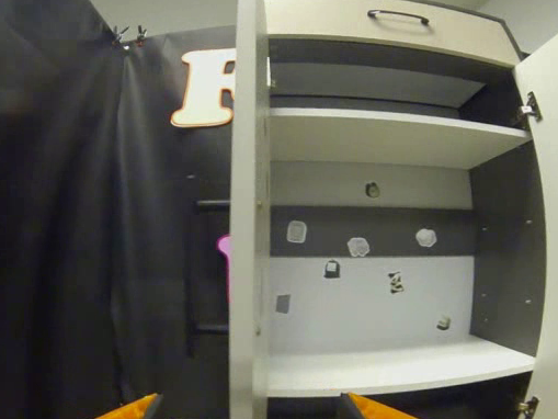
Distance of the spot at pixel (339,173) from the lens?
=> about 77.2 cm
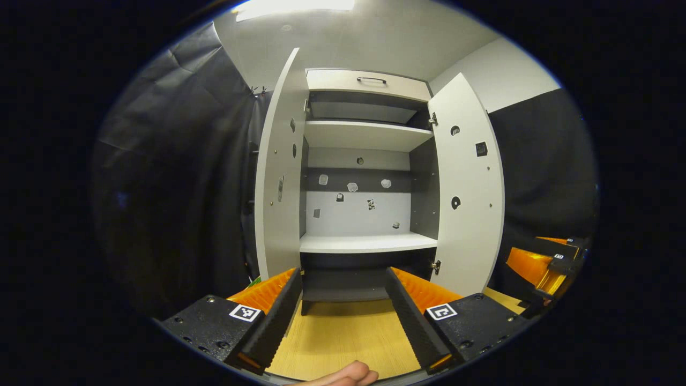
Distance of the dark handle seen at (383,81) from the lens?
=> about 49.9 cm
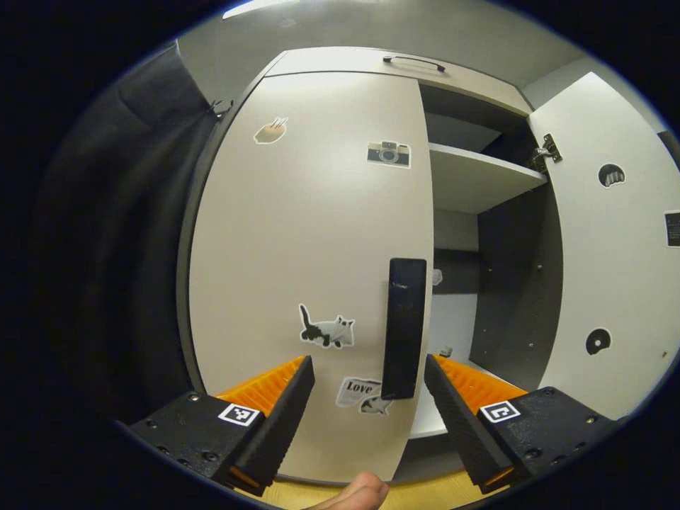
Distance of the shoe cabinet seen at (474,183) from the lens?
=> about 32.6 cm
